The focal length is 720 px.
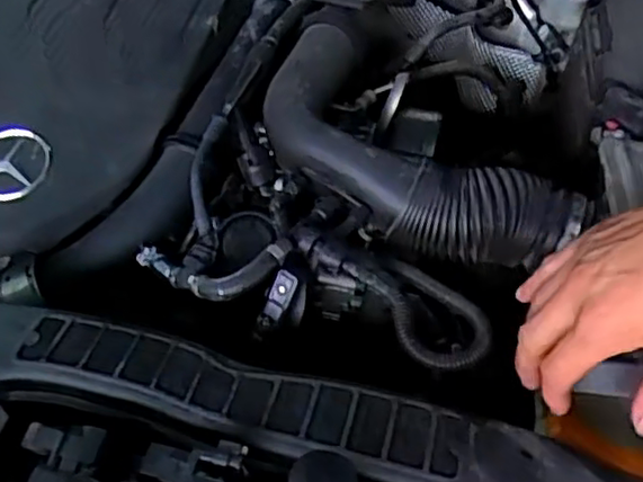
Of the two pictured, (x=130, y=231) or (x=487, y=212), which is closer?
(x=487, y=212)

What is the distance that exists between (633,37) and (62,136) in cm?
50.6

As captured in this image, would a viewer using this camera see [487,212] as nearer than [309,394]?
No

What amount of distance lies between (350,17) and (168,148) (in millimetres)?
210

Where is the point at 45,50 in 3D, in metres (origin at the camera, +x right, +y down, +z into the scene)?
(-0.251, -0.173, 0.658)

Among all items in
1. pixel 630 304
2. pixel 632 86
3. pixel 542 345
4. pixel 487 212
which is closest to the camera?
pixel 630 304

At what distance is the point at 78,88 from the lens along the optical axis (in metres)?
0.631

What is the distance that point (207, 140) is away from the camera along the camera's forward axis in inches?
22.94

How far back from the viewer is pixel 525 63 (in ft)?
2.917

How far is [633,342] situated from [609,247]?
0.053m

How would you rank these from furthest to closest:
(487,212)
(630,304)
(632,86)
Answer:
(632,86)
(487,212)
(630,304)

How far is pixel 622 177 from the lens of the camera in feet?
1.697

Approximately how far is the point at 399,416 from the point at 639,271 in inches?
6.19

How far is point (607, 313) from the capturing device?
384mm

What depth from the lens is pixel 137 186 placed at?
1.962 feet

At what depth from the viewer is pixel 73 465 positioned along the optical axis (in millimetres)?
400

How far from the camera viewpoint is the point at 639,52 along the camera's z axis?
0.634m

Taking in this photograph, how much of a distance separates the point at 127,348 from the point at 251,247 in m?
0.143

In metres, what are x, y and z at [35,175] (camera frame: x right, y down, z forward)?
(-0.238, -0.055, 0.602)

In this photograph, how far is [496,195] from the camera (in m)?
0.533

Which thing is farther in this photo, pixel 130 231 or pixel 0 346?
pixel 130 231

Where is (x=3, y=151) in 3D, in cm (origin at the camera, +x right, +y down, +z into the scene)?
(-26.2, -7.4, 59.5)

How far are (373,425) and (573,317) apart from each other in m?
0.130
